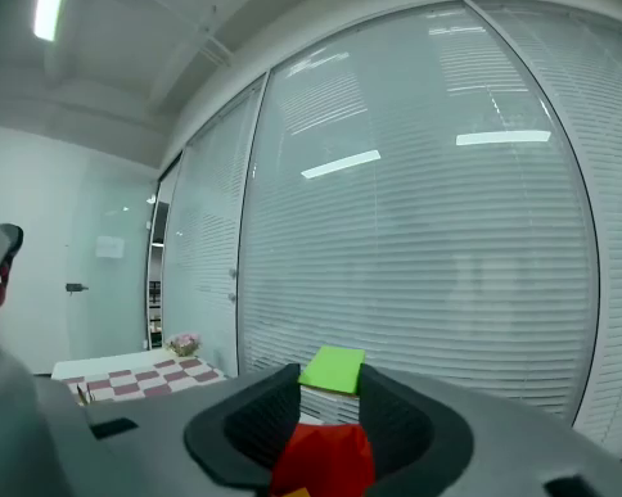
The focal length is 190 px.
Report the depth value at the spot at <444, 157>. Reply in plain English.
The spot at <444, 157> has a depth from the camera of 15.4in.
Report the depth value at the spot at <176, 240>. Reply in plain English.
The spot at <176, 240> has a depth from the camera of 48.7in.
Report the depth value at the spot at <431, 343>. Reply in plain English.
The spot at <431, 343> has a depth from the camera of 13.5in.
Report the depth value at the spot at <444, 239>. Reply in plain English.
The spot at <444, 239> has a depth from the camera of 14.5in.
